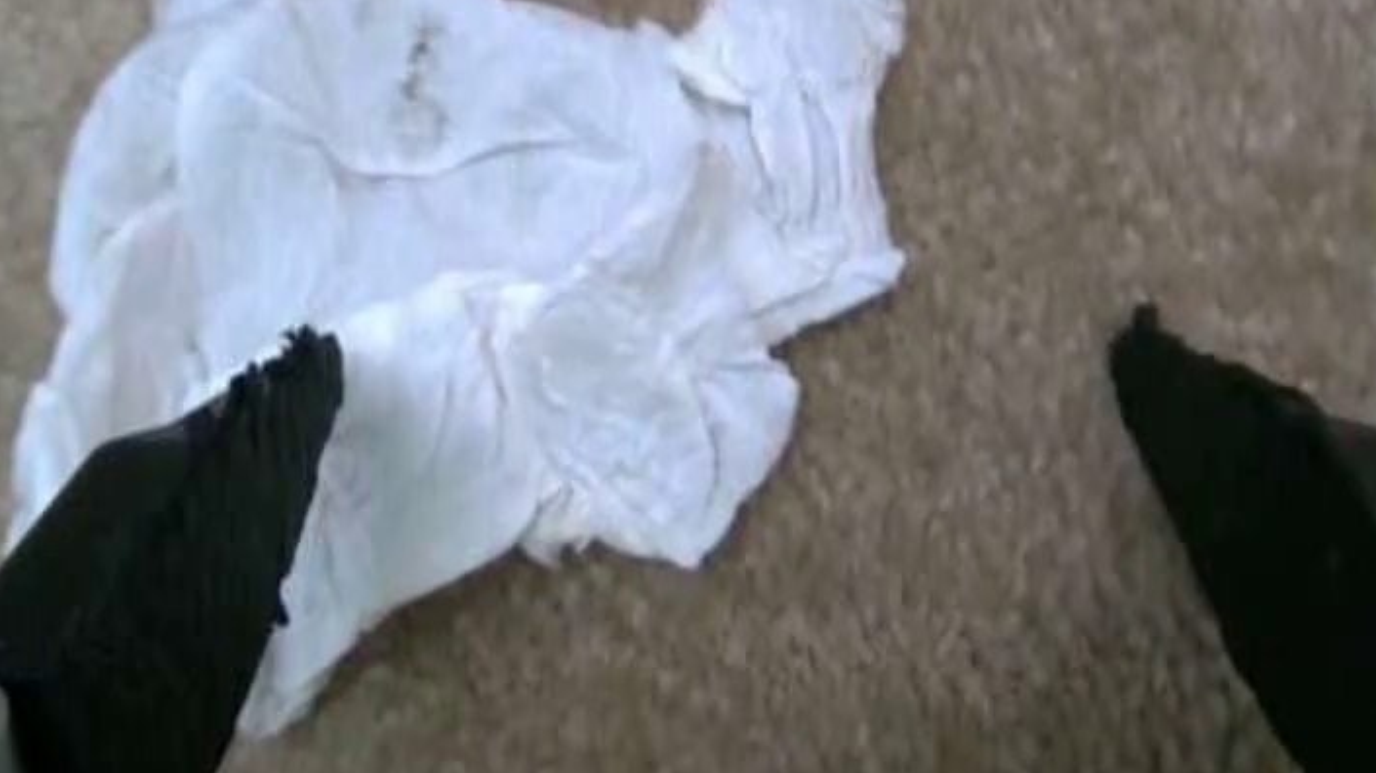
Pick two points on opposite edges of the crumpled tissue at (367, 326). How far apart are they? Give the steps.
Real size ≈ 10.7 cm
Endpoints: (50, 287), (798, 381)
Size in the image = √((798 − 50)² + (381 − 287)²) = 754 px
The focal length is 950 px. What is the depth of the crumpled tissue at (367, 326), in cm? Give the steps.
Distance from the camera = focal length × real size ÷ size in the image = 950 × 10.7 ÷ 754 = 13.5 cm
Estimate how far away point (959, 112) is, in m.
0.13
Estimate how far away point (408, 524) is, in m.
0.12
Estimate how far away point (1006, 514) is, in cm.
11.3
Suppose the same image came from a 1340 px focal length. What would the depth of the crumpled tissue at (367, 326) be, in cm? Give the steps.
Distance from the camera = focal length × real size ÷ size in the image = 1340 × 10.7 ÷ 754 = 19.0 cm
